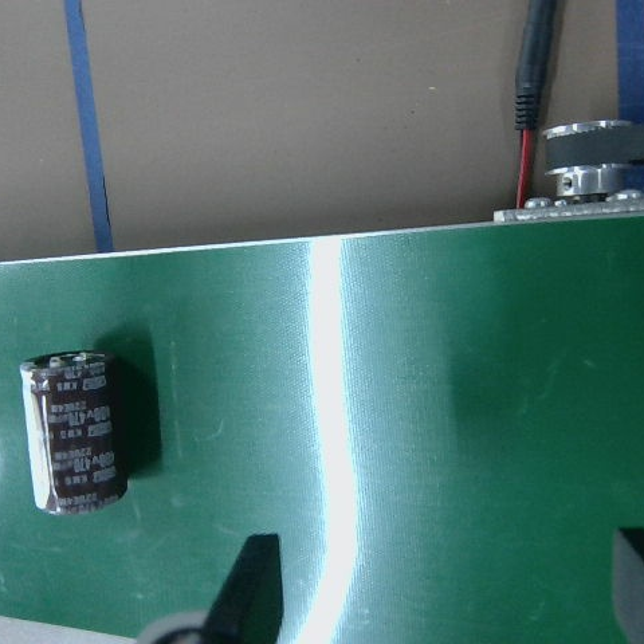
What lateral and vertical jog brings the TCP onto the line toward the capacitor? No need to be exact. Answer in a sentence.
You point straight at the capacitor after moving 5 inches left and 1 inch up.
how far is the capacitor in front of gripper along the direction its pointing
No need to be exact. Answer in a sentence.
Only counting the approach direction, the capacitor is forward of the fingertip plane by 2 inches.
